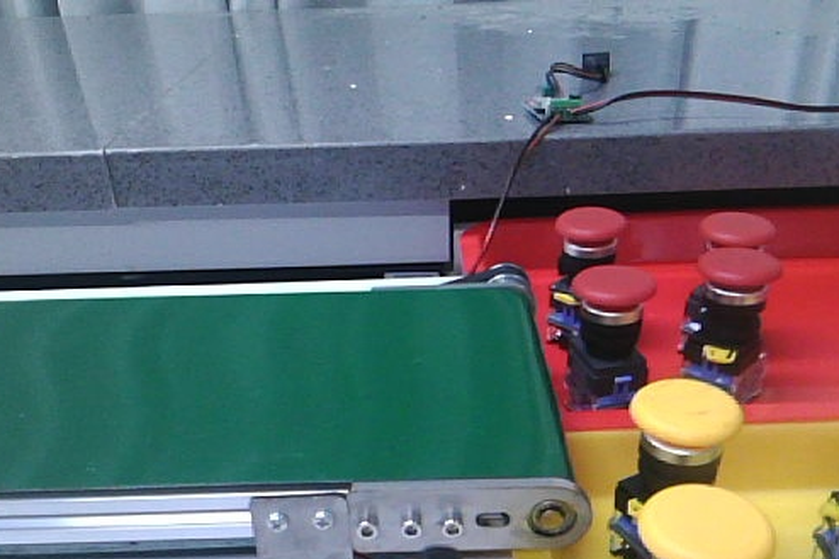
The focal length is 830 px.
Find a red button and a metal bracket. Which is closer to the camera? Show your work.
Red button: at (603, 287), depth ≈ 38.4 cm
Metal bracket: at (301, 530), depth ≈ 28.8 cm
Comparison: 28.8 < 38.4
Closer: metal bracket
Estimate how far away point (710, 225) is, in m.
0.441
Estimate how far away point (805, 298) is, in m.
0.529
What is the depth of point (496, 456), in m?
0.293
